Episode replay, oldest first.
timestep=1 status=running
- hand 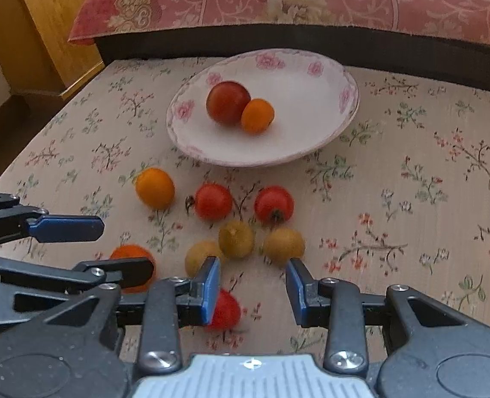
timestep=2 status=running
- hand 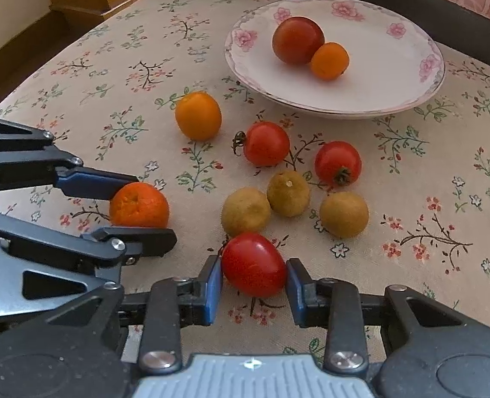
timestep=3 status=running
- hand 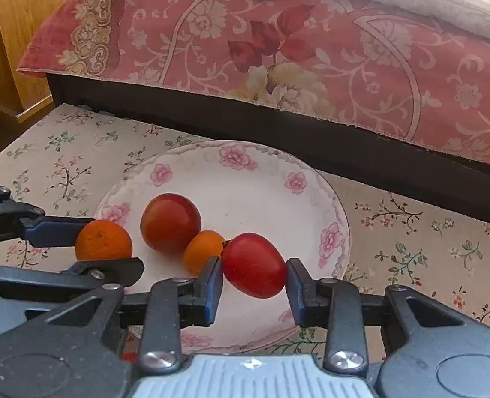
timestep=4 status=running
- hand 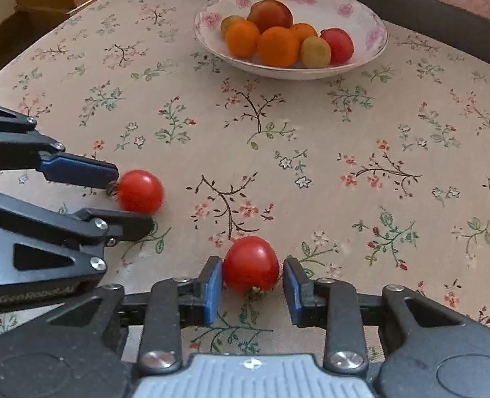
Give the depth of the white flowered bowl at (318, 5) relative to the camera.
Measured from the camera, the white flowered bowl at (318, 5) is 11.9 inches away.
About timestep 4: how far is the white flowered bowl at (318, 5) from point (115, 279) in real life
The distance of point (115, 279) from the white flowered bowl at (318, 5) is about 13.0 inches.
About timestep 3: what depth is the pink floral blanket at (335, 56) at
From the lens, the pink floral blanket at (335, 56) is about 9.3 inches away.
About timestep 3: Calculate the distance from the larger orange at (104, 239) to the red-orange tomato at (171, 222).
The Euclidean distance from the larger orange at (104, 239) to the red-orange tomato at (171, 222) measures 2.0 inches.
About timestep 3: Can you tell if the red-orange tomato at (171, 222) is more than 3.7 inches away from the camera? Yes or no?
Yes
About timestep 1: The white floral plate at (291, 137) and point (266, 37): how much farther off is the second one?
Seen from the camera, point (266, 37) lies further off than the white floral plate at (291, 137) by about 3.2 inches.
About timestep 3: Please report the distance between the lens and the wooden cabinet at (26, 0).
In camera coordinates, the wooden cabinet at (26, 0) has a depth of 20.3 inches.
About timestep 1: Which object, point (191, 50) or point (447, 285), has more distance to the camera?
Of point (191, 50) and point (447, 285), the one with the larger depth is point (191, 50).
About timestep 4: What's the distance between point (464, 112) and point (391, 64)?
As the crow flies, point (464, 112) to point (391, 64) is 3.4 inches.
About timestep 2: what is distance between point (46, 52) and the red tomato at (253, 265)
Measured point to point, point (46, 52) and the red tomato at (253, 265) are 47.5 inches apart.
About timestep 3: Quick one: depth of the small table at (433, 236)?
The range from the camera to the small table at (433, 236) is 9.2 inches.
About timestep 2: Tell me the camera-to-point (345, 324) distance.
The camera is separated from point (345, 324) by 2.8 inches.
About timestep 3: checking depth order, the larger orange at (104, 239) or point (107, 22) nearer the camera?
Between the larger orange at (104, 239) and point (107, 22), the one closer to the camera is the larger orange at (104, 239).
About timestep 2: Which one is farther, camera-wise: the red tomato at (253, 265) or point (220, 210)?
Of the red tomato at (253, 265) and point (220, 210), the one sitting further away is point (220, 210).
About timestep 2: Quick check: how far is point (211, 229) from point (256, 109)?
Point (211, 229) and point (256, 109) sit about 4.1 inches from each other.
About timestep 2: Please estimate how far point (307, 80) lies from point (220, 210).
The distance from point (307, 80) to point (220, 210) is 5.1 inches.
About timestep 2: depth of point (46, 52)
Point (46, 52) appears at a camera distance of 35.9 inches.
